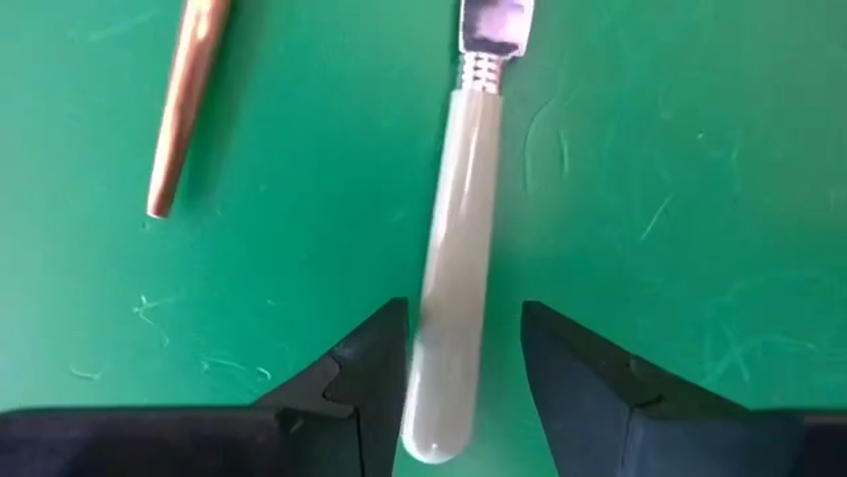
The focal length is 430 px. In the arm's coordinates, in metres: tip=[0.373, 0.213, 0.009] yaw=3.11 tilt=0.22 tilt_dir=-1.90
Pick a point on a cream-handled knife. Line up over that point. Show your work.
Cream-handled knife: pixel (455, 292)
Where the gripper would land: (466, 317)
Error right in the image ≈ -0.002 m
Error up in the image ≈ 0.007 m
Image right, in the arm's axes = (cos(yaw), sin(yaw)) = (cos(3.11), sin(3.11)) = (-1.000, 0.032)
Image up, in the arm's axes = (-sin(yaw), cos(yaw)) = (-0.032, -1.000)
Move = error right × image right + error up × image up = -0.002 × (-1.000, 0.032) + 0.007 × (-0.032, -1.000) = (0.002, -0.007) m
Goal = tip + move = (0.373, 0.213) + (0.002, -0.007) = (0.375, 0.206) m
Distance to move = √(0.002² + (-0.007)²) = 0.007 m
Lined up already (within 0.02 m)? 0.007 < 0.02, so yes
